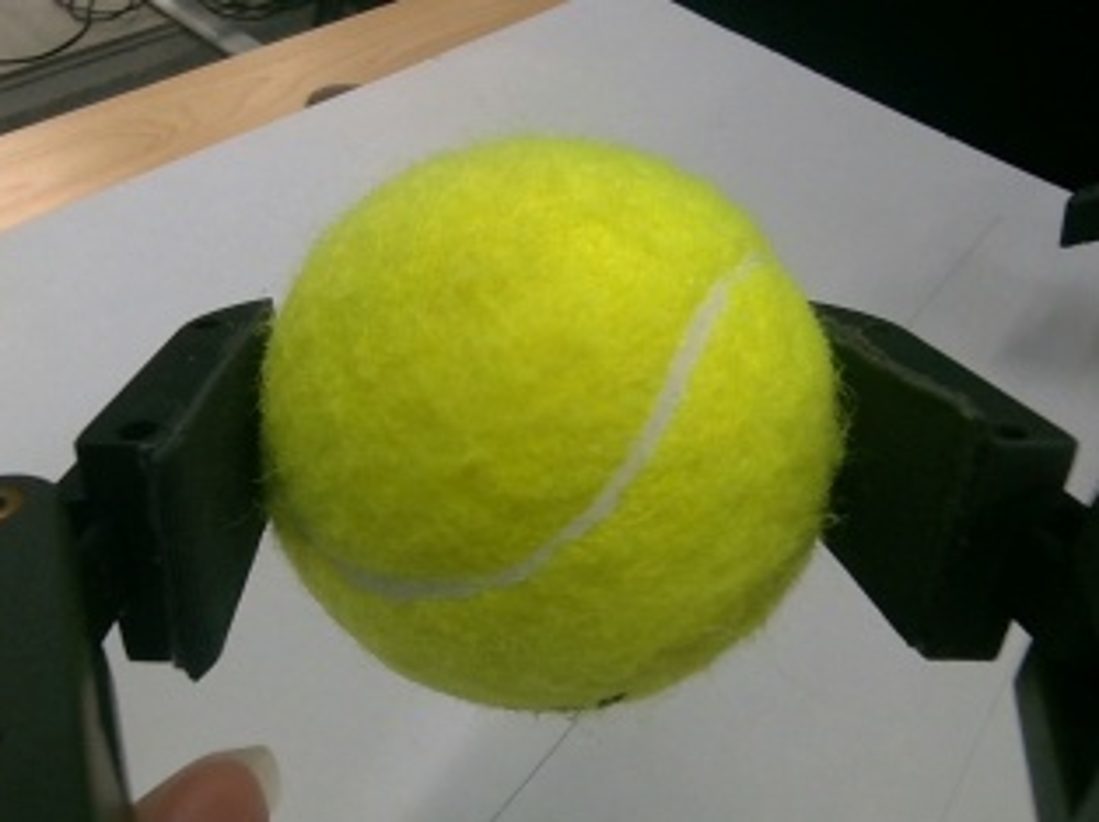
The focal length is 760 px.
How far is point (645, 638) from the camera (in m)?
0.081
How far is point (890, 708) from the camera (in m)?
0.232
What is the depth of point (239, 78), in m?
0.453
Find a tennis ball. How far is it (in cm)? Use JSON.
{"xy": [551, 442], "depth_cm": 7.5}
